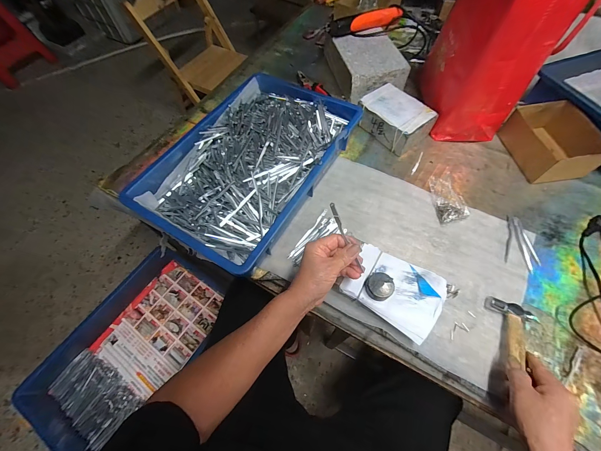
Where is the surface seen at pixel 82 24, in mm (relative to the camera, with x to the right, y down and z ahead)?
(-1136, -1049, 1344)

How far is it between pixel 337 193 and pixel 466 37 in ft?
1.105

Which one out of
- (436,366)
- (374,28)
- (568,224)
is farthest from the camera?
(374,28)

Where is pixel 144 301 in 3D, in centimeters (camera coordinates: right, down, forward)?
(-42.0, 20.3, 69.1)

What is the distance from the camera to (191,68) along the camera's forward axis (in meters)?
1.121

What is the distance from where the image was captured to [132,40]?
147.7 centimetres

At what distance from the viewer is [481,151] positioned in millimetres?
565

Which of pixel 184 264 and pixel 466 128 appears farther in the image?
pixel 184 264

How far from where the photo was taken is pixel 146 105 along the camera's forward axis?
4.611 ft

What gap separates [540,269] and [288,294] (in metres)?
0.437

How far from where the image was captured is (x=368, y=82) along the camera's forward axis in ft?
1.936

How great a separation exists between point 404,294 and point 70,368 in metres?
0.748

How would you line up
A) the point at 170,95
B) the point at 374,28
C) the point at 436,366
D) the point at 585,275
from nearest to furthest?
the point at 436,366 → the point at 585,275 → the point at 374,28 → the point at 170,95

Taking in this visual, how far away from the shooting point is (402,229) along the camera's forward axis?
18.97 inches

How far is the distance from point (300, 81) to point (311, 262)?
1.776 feet

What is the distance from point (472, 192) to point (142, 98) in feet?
5.397

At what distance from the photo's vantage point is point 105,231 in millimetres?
1042

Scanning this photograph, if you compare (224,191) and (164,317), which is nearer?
(224,191)

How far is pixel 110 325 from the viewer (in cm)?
64.6

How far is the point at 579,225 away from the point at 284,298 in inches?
21.72

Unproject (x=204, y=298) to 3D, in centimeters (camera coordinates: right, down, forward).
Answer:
(-25.7, 19.8, 69.3)

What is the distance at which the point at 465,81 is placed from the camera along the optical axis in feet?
1.529
